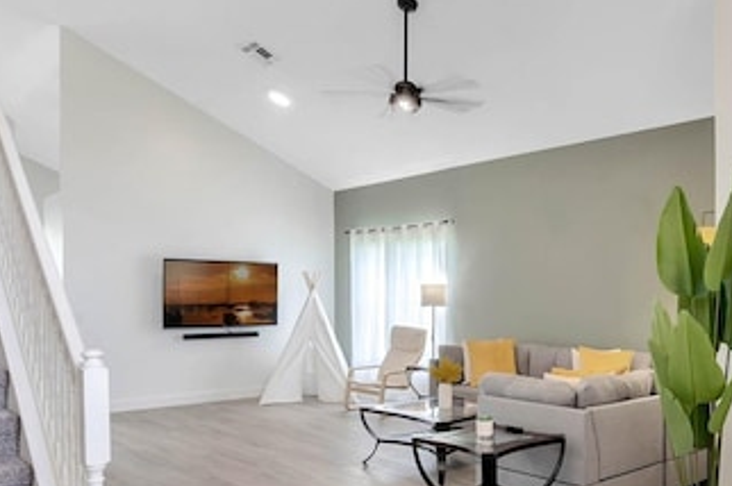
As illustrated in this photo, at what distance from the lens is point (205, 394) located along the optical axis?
829 cm

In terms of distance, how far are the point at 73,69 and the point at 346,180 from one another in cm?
318

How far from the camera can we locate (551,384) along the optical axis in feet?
12.0

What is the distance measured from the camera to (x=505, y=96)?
19.8 feet

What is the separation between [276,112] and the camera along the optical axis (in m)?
7.99

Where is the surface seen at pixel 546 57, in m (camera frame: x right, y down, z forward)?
(1.48, -1.49, 5.33)

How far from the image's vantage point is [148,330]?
800cm

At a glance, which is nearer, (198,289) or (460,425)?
(460,425)

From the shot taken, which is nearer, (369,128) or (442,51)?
(442,51)

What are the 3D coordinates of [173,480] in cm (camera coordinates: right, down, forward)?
(-129, 167, 489)

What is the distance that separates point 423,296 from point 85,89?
13.4 feet

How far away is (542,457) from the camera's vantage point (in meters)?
3.55

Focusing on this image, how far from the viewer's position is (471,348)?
6.58 metres

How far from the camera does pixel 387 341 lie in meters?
8.45

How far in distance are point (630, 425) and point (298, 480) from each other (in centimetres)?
237

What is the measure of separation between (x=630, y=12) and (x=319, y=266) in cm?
572

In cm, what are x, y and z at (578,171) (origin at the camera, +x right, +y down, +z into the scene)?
(211, -71, 639)

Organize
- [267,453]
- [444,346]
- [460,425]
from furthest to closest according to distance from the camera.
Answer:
[444,346] > [267,453] > [460,425]

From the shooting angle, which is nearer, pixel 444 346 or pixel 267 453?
pixel 267 453

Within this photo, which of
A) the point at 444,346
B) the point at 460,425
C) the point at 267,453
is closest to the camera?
the point at 460,425

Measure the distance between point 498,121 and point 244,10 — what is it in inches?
97.1

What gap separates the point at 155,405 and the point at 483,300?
3.85m

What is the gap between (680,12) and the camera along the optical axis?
4.36 metres
